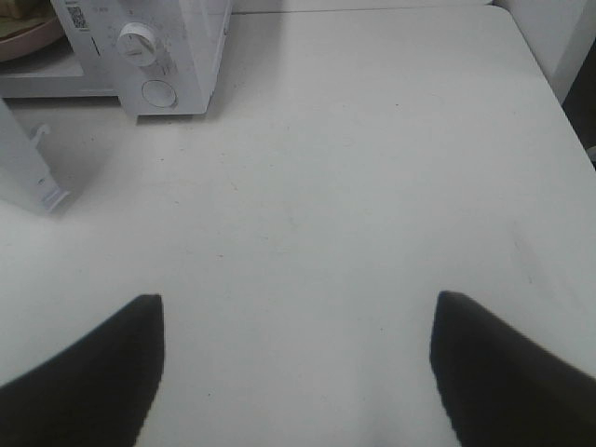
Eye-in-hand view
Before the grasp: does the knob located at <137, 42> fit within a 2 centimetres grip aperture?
no

